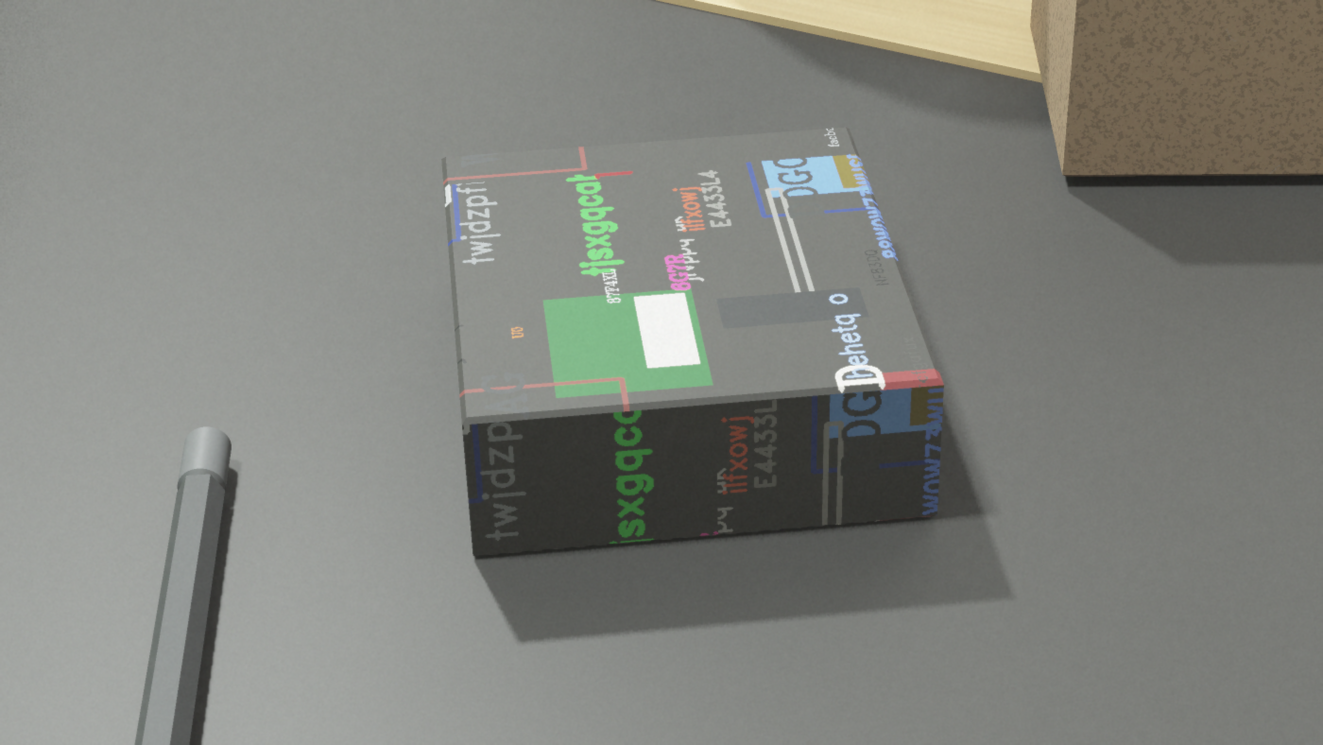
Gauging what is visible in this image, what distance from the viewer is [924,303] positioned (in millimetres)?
441

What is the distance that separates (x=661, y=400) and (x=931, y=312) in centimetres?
8.5

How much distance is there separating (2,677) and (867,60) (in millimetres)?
242

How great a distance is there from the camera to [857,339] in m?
0.38

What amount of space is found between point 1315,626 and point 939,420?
64 millimetres

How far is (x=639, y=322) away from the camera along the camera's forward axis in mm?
389

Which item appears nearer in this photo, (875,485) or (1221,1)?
(875,485)

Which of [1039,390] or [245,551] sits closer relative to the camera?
[245,551]

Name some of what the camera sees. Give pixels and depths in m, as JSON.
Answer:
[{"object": "box", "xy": [684, 343], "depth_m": 0.384}]

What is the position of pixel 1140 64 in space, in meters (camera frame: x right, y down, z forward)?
(0.091, -0.058, 0.459)

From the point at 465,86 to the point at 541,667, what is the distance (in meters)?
0.19

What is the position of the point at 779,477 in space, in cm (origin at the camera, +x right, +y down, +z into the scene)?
(1.8, 1.7, 38.1)

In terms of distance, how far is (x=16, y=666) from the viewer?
364 millimetres

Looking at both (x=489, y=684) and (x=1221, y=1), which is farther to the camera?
(x=1221, y=1)

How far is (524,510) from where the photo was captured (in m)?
0.38

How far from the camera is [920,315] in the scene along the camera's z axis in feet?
1.44

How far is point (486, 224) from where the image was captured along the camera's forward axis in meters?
0.41

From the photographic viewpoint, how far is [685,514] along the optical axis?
0.38 m
